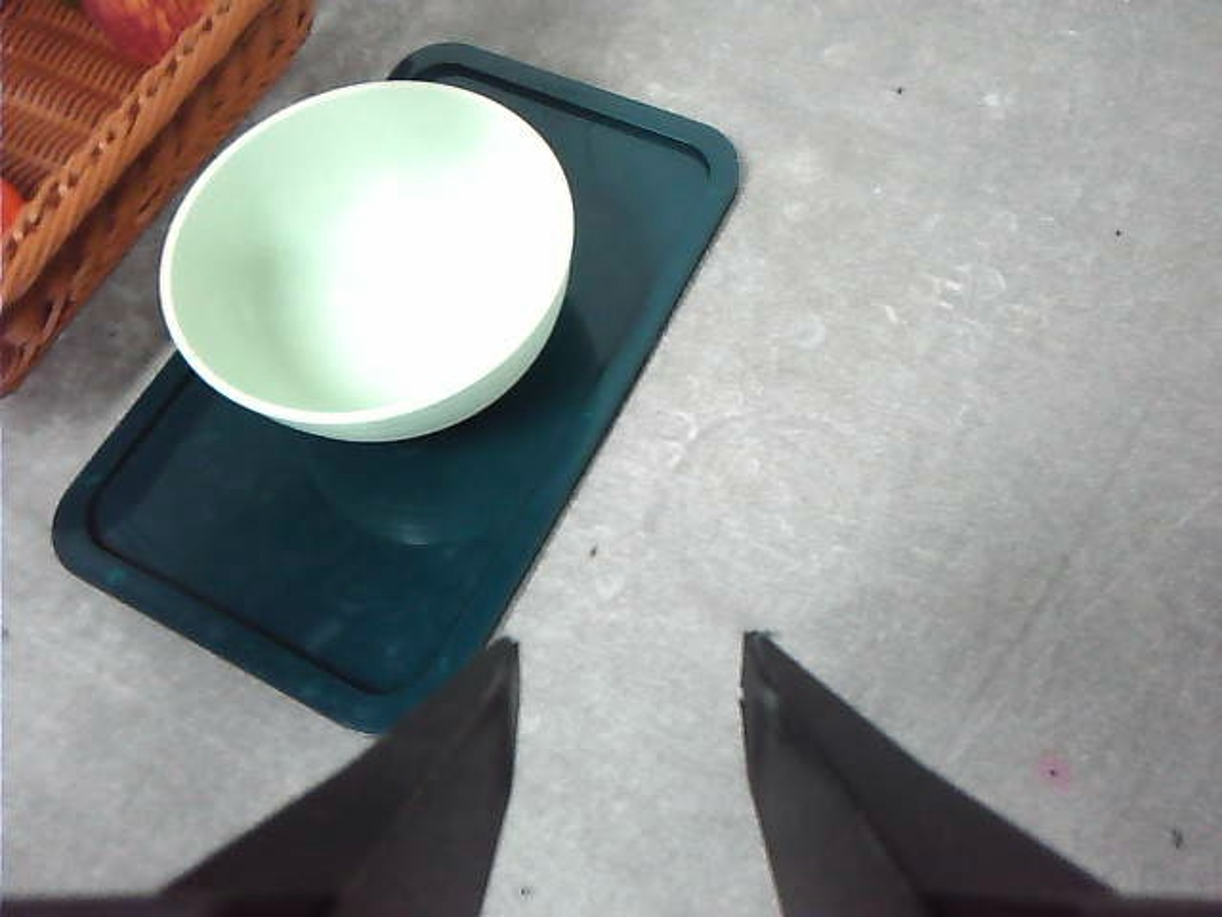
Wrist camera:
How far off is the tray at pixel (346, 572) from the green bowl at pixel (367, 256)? Approx. 12.1 cm
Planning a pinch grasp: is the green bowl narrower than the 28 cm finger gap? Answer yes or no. Yes
